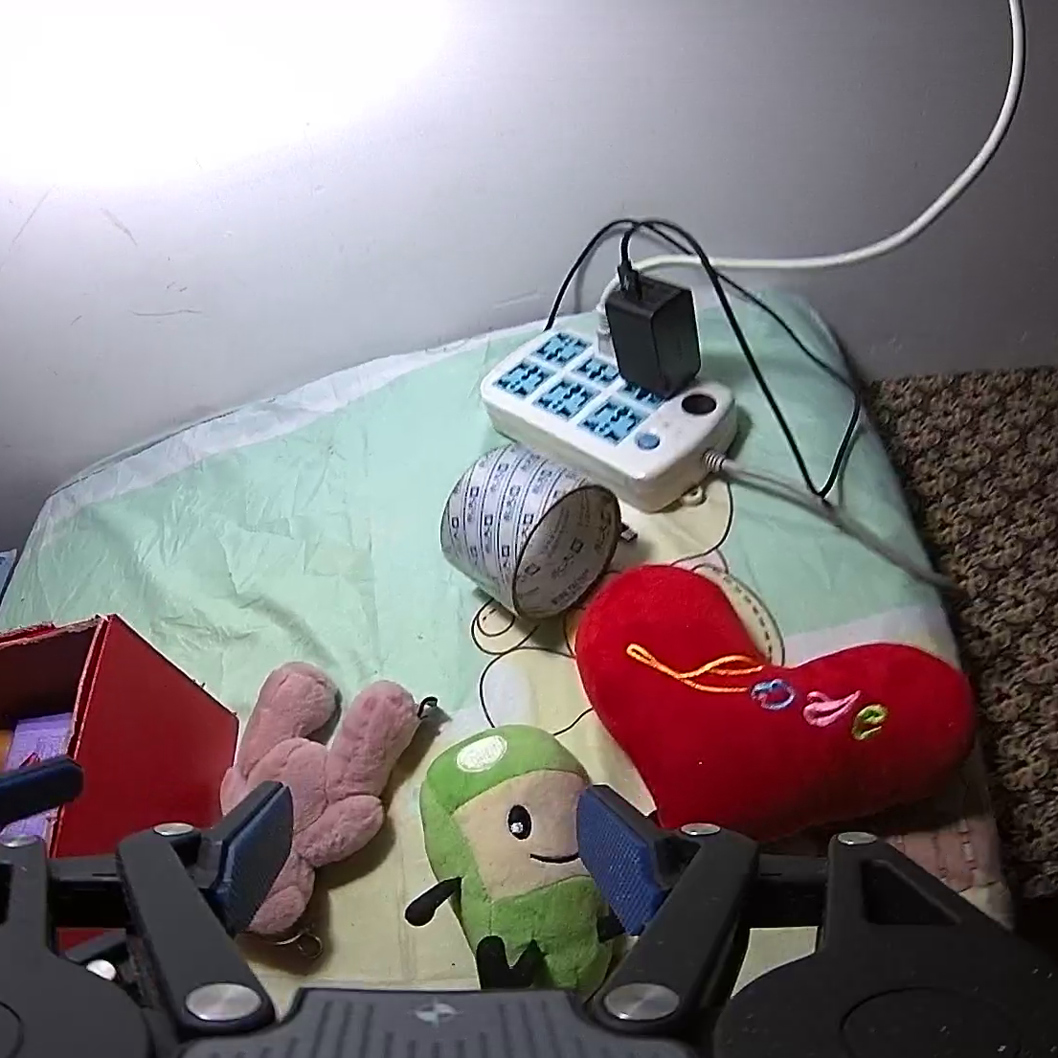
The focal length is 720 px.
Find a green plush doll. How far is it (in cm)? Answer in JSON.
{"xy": [496, 797], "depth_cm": 28.1}
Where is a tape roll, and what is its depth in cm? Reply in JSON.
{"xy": [528, 529], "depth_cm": 33.9}
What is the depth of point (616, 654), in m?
0.308
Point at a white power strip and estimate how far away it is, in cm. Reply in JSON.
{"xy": [560, 395], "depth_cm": 44.1}
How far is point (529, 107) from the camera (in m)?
0.391
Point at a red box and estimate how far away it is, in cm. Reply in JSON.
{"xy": [155, 745], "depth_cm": 35.7}
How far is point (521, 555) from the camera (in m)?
0.344
